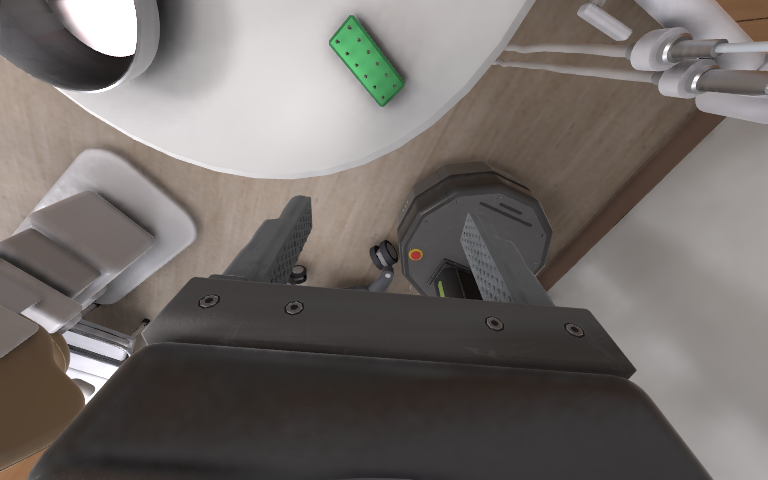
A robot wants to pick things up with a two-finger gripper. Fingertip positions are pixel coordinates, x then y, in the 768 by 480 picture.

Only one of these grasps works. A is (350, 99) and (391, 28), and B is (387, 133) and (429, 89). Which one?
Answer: A

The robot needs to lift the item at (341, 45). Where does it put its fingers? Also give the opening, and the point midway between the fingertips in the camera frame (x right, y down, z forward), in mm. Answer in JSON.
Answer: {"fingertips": [[347, 87], [391, 38]], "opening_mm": 49, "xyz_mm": [-12, -138, 223]}

